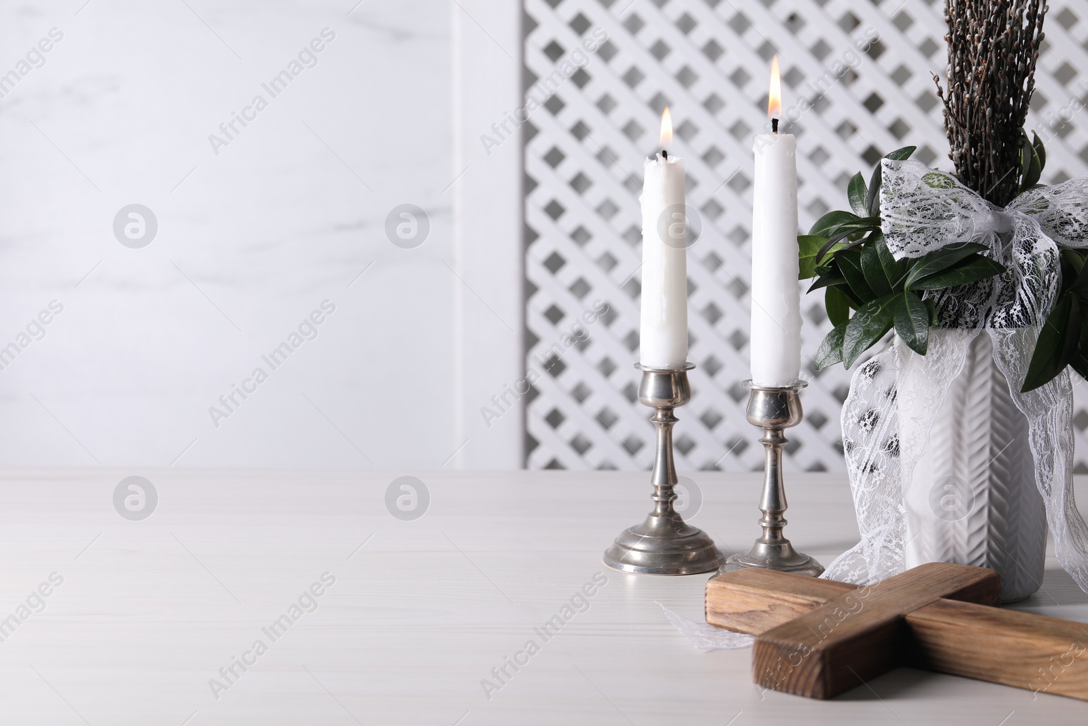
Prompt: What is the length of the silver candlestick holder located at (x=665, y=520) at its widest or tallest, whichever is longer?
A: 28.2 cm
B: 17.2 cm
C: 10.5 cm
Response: C

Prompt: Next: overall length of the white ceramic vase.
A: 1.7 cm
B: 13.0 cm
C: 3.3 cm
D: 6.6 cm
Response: B

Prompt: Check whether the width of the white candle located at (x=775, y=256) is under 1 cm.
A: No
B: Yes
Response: A

